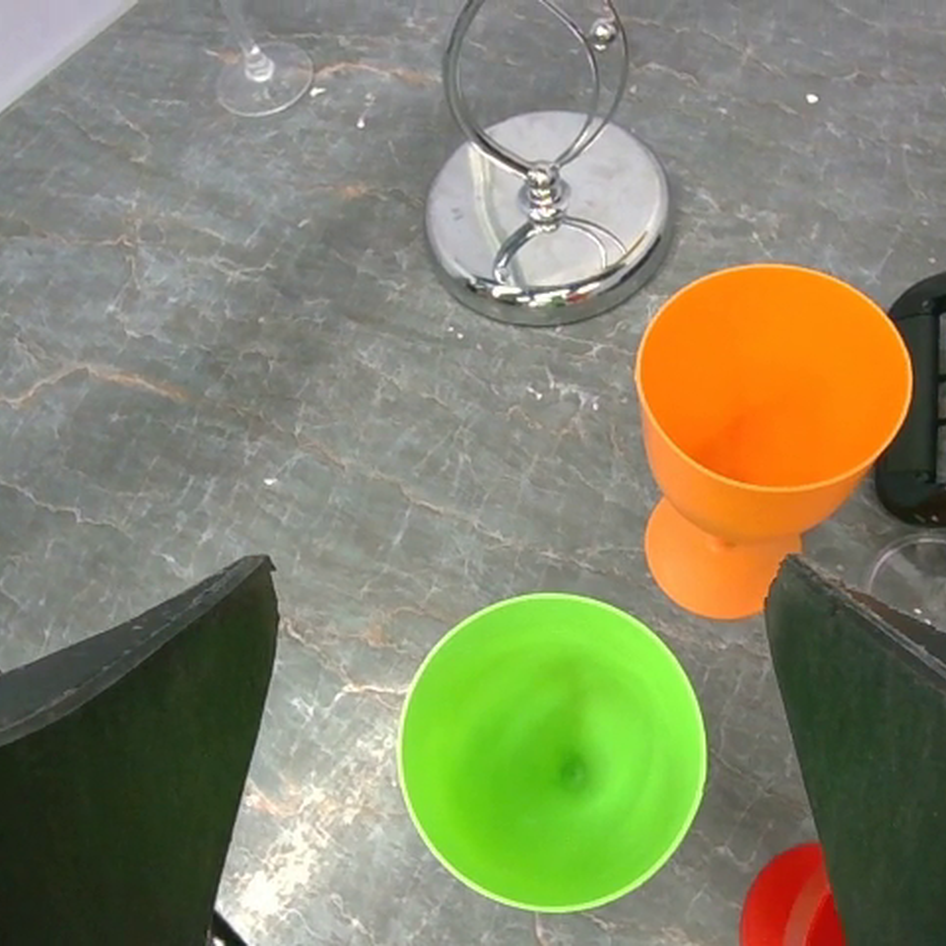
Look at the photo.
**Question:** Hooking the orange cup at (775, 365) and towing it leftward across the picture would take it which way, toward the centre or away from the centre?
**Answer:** Toward the centre.

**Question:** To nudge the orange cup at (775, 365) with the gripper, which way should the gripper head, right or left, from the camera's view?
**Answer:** Right.

